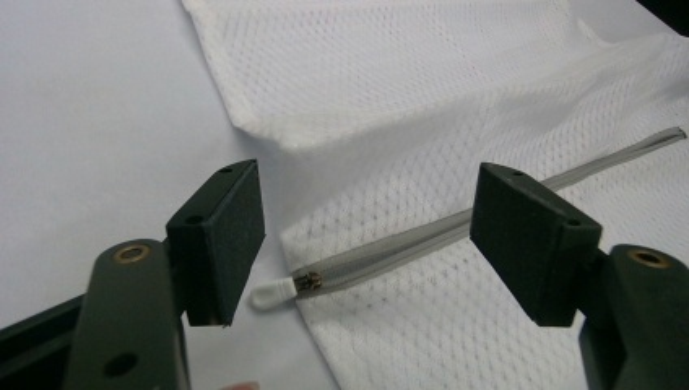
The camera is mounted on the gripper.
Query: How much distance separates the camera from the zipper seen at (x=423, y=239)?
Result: Estimated at 186 mm.
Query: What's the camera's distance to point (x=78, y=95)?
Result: Approximately 170 mm.
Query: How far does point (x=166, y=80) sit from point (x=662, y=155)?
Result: 364 mm or so.
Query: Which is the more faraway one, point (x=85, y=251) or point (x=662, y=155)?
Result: Point (x=662, y=155), I'd say.
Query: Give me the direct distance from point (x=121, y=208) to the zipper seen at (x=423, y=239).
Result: Just about 143 mm.
